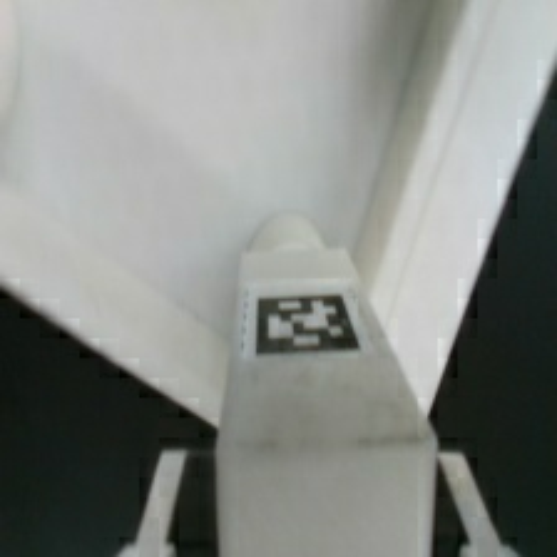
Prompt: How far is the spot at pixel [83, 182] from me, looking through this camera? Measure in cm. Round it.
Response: around 14 cm

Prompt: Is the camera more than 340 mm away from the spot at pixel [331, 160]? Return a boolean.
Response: false

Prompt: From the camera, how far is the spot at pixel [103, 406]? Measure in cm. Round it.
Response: around 15 cm

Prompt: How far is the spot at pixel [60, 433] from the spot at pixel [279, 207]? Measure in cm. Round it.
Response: around 10 cm

